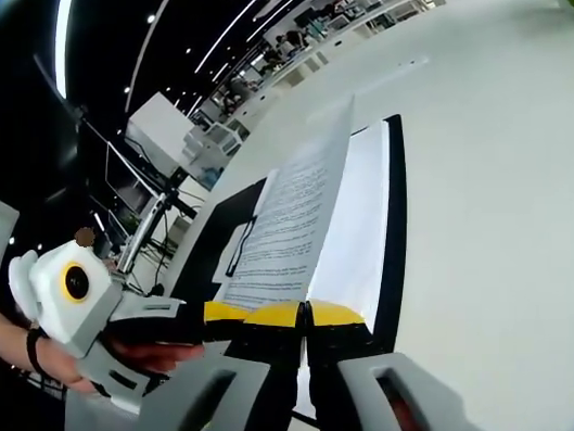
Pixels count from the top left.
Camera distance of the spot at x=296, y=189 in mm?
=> 291 mm
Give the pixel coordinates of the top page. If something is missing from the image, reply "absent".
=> x=296, y=210
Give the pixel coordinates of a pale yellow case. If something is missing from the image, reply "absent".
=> absent
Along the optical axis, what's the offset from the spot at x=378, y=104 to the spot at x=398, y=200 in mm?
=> -125 mm
